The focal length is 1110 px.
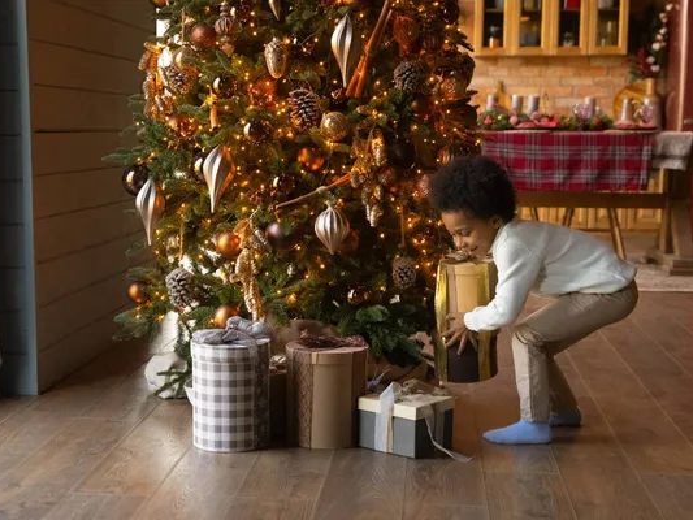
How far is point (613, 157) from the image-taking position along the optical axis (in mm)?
6740

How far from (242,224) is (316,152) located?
33cm

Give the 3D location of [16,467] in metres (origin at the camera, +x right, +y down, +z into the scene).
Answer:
(-0.90, 0.56, 3.02)

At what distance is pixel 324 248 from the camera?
3671mm

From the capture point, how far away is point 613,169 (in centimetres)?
676

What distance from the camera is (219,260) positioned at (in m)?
3.74

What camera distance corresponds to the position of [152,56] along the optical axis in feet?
12.4

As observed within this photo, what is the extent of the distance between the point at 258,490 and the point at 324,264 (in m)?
1.03

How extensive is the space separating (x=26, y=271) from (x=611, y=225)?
4441mm

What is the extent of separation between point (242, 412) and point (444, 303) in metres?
0.72

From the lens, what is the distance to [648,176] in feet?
22.1

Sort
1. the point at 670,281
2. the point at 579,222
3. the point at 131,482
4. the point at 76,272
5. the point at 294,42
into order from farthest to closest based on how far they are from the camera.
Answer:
1. the point at 579,222
2. the point at 670,281
3. the point at 76,272
4. the point at 294,42
5. the point at 131,482

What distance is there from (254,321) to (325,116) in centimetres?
68

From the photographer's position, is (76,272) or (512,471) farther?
(76,272)

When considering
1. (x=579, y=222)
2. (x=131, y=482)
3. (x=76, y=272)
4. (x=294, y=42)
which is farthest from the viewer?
(x=579, y=222)

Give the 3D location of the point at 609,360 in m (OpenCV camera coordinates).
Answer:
(1.05, 0.40, 4.42)

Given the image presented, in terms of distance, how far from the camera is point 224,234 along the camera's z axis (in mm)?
3572

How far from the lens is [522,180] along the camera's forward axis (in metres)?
6.97

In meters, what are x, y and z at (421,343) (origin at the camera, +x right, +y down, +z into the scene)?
(0.26, 0.29, 3.79)

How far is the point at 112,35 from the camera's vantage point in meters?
4.61

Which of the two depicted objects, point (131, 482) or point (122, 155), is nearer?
point (131, 482)

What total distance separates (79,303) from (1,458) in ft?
4.17

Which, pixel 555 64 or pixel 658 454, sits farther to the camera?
pixel 555 64
